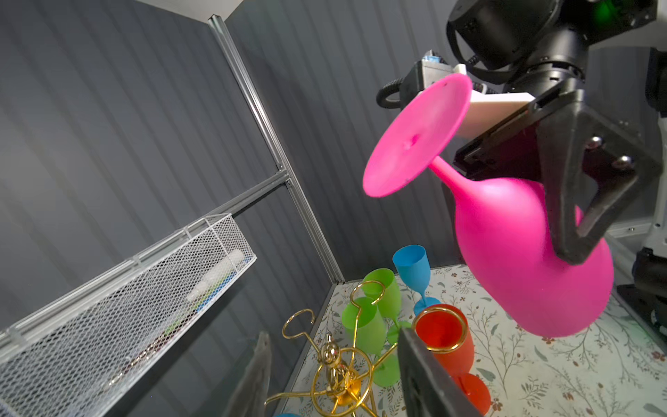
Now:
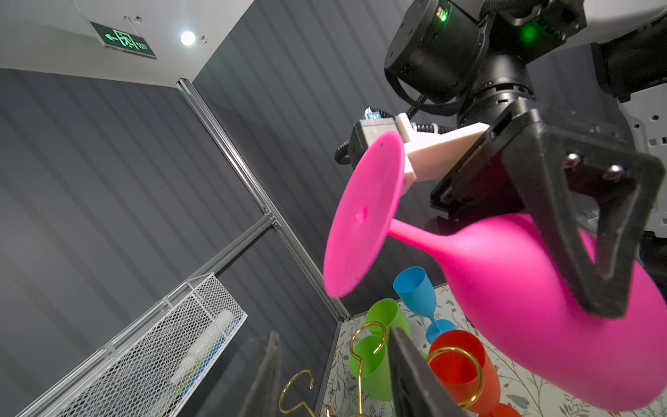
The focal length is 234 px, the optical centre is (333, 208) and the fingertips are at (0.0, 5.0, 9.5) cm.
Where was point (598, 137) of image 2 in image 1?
[623, 129]
